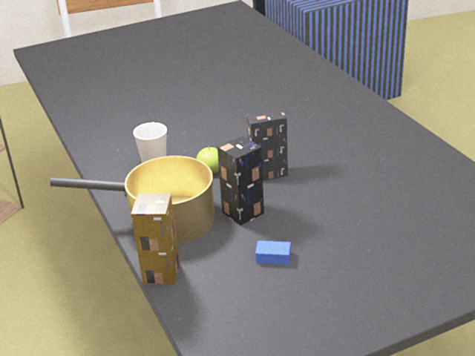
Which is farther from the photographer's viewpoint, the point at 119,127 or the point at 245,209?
the point at 119,127

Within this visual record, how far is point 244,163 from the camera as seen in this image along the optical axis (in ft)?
5.361

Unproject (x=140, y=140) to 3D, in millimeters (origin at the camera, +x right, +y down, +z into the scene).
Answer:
(-243, -94, 1854)

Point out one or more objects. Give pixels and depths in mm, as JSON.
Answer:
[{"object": "block", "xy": [273, 252], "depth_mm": 1585}, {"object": "box", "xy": [271, 142], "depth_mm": 1809}]

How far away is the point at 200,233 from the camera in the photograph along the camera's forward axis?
168.5cm

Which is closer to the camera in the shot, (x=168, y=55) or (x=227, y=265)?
(x=227, y=265)

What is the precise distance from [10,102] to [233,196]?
2.330 m

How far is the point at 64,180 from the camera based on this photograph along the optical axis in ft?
5.450

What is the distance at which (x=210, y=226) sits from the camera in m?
1.711

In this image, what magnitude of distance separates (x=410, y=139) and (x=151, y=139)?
70.2 cm

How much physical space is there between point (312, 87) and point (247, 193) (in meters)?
0.713

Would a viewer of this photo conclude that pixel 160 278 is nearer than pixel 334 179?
Yes

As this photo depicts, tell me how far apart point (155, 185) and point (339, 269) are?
0.506 meters

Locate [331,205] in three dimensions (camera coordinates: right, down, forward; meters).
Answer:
(0.224, 0.065, 1.764)

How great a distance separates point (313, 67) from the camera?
7.886 feet

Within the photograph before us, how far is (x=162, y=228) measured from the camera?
147.4 centimetres

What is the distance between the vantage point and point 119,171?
193.8 centimetres

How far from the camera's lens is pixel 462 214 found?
170.5cm
